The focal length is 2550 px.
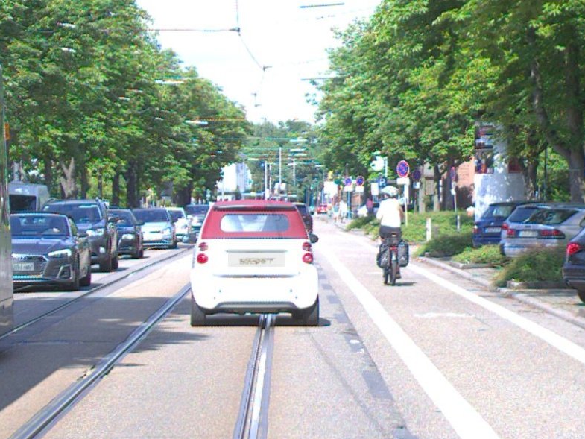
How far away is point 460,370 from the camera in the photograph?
77.0ft

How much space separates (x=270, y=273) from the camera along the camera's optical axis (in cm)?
3048

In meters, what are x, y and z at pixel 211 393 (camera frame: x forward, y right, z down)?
(20.00, -0.64, 1.36)

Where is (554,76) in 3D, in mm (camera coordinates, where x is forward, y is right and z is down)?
(61982, 6370, -3451)

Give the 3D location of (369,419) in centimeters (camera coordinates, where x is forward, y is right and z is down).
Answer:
(1787, 54, 140)

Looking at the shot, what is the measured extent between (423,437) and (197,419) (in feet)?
6.04

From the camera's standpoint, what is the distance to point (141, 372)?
23.0 meters

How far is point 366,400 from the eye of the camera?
64.6 feet

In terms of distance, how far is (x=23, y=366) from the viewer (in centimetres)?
2388

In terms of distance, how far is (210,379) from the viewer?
2168cm

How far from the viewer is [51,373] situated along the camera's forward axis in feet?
74.7

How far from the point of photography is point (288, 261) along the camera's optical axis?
3035 cm

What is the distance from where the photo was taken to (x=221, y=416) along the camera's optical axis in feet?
59.7
